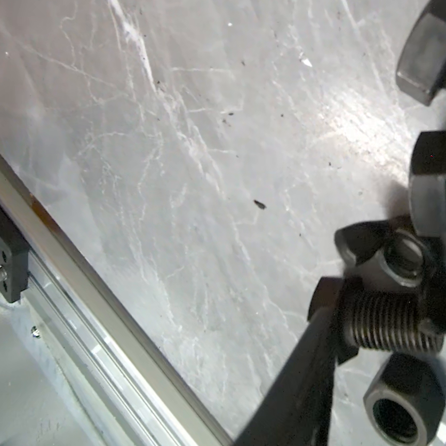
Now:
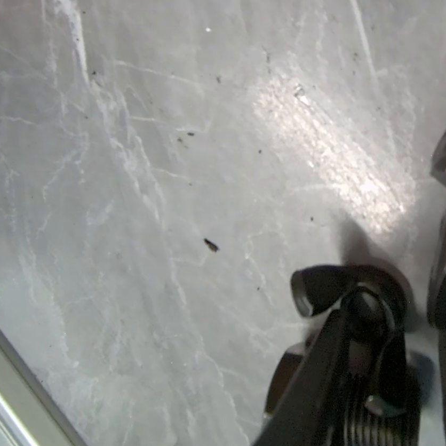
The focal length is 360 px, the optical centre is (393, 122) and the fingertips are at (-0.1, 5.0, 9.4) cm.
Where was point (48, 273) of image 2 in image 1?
[151, 255]
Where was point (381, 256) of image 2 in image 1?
[389, 185]
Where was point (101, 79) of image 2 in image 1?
[163, 85]
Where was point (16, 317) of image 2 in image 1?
[135, 296]
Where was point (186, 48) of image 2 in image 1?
[217, 44]
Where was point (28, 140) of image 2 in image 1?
[122, 148]
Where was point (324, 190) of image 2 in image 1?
[335, 136]
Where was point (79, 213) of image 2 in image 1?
[164, 199]
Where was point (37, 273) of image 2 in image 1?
[144, 256]
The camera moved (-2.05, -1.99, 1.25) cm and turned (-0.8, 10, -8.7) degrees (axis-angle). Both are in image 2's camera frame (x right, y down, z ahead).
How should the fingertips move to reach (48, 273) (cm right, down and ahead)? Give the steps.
Same point in image 1: (151, 255)
Lens distortion: small
With the camera's turn undone = (151, 255) rotated by (0.8, -10, 8.7) degrees = (27, 221)
Parallax in y = 221 - 273 = -52 px
Pixels from centre = 221 - 122 = 99 px
Depth = (focal length * move down - pixels from centre * move ahead) / parallax = (360 * (-1.99) - 99 * 1.25) / (-52) = (-716.4 - 123.75) / (-52) = -840.15 / (-52) = 16.2 cm
Right of the camera ≈ -15.6 cm
Down from the camera ≈ 6.4 cm
From the fingertips = (right, down, depth) - fingertips = (-15.6, 6.4, 16.2) - (-0.1, 5.0, 9.4) = (-15.5, 1.4, 6.8) cm
Would closing now pinch that exact spot? no
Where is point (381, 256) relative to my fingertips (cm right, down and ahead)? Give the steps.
Same point in image 1: (389, 185)
Lens distortion: small
With the camera's turn undone = (389, 185) rotated by (0.8, -10, 8.7) degrees = (316, 175)
Parallax in y = 175 - 256 = -81 px
Pixels from centre = 175 - 122 = 53 px
Depth = (focal length * move down - pixels from centre * move ahead) / parallax = (360 * (-1.99) - 53 * 1.25) / (-81) = (-716.4 - 66.25) / (-81) = -782.65 / (-81) = 9.7 cm
Right of the camera ≈ -0.3 cm
Down from the camera ≈ 3.4 cm
From the fingertips = (right, down, depth) - fingertips = (-0.3, 3.4, 9.7) - (-0.1, 5.0, 9.4) = (-0.2, -1.6, 0.3) cm
Would closing now pinch that exact spot? maybe
